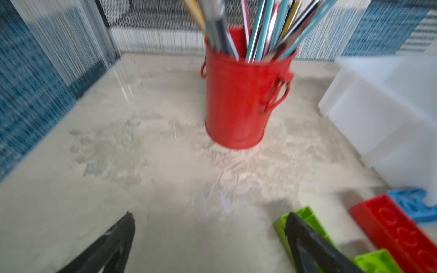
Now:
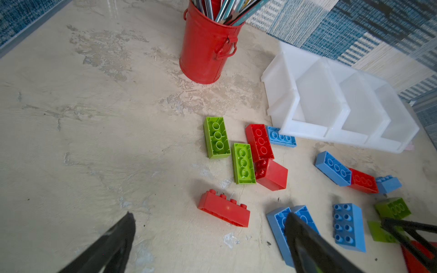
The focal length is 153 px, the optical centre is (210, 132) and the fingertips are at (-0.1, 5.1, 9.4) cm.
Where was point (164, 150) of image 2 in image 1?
out of view
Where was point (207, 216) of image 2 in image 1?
out of view
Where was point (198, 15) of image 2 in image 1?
[225, 63]
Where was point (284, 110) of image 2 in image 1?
[416, 154]
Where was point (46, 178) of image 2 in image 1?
out of view
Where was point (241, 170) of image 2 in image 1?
out of view
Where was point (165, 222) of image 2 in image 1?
out of view
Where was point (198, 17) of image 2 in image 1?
[224, 66]
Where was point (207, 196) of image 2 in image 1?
out of view
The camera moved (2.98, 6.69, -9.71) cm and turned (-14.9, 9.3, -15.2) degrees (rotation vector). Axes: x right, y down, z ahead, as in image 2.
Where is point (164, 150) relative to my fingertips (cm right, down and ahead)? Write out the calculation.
In image 1: out of view, so can't triangulate
Depth by eye ≈ 23.6 cm
Right of the camera ≈ -6.9 cm
Down from the camera ≈ 2.7 cm
Offset = (right, down, depth) − fingertips = (-6.9, 2.7, 23.6) − (-0.1, 5.1, 9.4) = (-6.8, -2.4, 14.2) cm
Between the fingers? no
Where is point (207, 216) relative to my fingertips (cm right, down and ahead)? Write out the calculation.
In image 1: out of view, so can't triangulate
Depth by eye ≈ 21.5 cm
Right of the camera ≈ -0.4 cm
Down from the camera ≈ 11.1 cm
Offset = (right, down, depth) − fingertips = (-0.4, 11.1, 21.5) − (-0.1, 5.1, 9.4) = (-0.3, 6.0, 12.1) cm
Between the fingers? no
